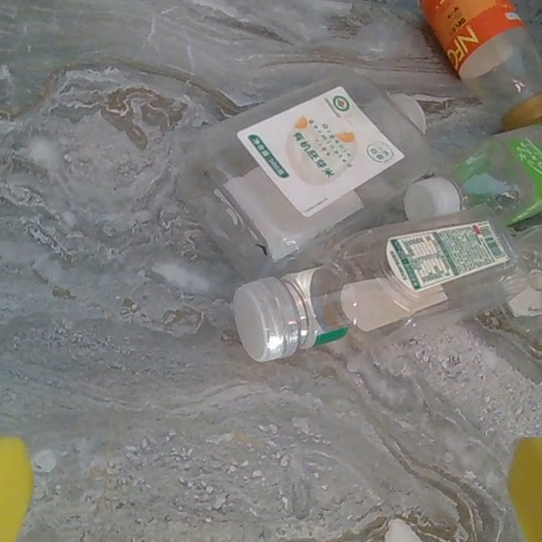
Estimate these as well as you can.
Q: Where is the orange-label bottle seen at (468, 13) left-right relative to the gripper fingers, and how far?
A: 6.3 in to the right, approximately.
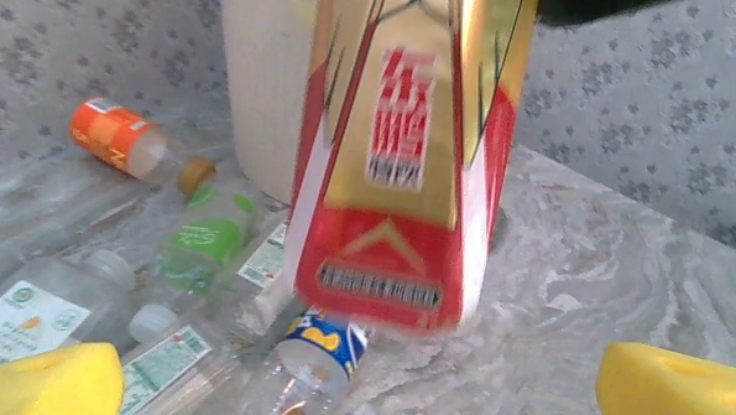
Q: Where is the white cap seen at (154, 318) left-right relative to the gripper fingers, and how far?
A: 5.6 in to the left, approximately.
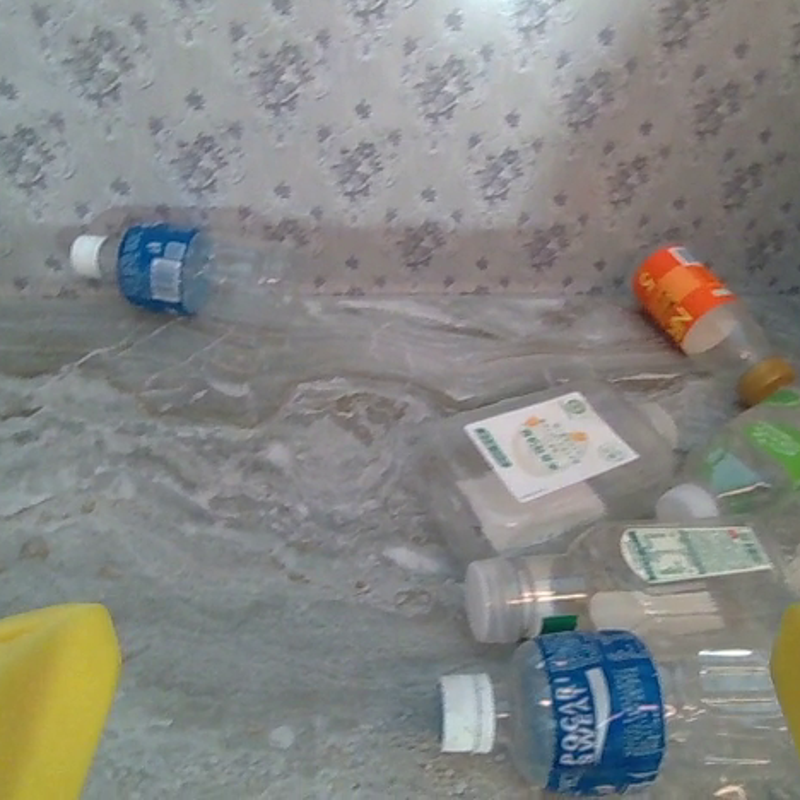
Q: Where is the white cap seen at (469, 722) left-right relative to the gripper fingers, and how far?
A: 0.5 in to the right, approximately.
